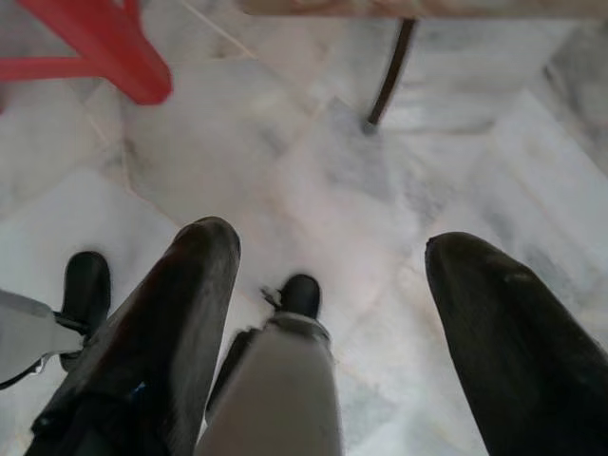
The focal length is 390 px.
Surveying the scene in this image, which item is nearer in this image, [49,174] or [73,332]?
[73,332]

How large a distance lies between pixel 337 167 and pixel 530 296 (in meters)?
0.575

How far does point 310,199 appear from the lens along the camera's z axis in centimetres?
63.0

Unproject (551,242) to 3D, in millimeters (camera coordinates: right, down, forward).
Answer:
(423, 34, 621)

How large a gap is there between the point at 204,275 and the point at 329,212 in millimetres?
560

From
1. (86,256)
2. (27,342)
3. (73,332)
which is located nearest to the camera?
(27,342)

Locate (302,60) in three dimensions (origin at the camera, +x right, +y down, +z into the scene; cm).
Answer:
(1.0, -27.1, 63.5)

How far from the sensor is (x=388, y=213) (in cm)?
62.7

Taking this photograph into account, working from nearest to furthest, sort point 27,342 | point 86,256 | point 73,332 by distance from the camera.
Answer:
point 27,342
point 73,332
point 86,256

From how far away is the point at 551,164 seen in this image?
2.045ft

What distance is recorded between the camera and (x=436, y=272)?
0.095 meters

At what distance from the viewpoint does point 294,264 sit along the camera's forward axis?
62.7 centimetres

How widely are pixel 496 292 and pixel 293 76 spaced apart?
2.044 ft

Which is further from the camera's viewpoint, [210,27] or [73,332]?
[210,27]

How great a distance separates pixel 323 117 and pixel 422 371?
448 millimetres

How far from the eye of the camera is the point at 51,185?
2.113 feet

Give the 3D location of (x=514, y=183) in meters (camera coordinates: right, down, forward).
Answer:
(0.362, -0.064, 0.624)

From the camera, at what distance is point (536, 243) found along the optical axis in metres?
0.621

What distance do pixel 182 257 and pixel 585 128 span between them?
29.97 inches

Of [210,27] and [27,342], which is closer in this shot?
[27,342]

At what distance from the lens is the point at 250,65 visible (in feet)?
2.095

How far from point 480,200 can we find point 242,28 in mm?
491

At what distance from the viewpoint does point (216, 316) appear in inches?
3.22
